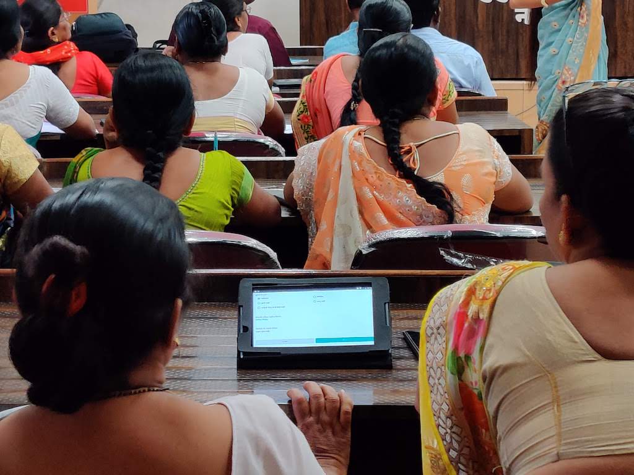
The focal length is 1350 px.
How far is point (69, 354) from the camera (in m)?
1.716
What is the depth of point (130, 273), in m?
1.722
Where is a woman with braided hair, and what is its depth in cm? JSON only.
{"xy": [399, 162], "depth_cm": 280.4}
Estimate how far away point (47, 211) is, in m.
1.740
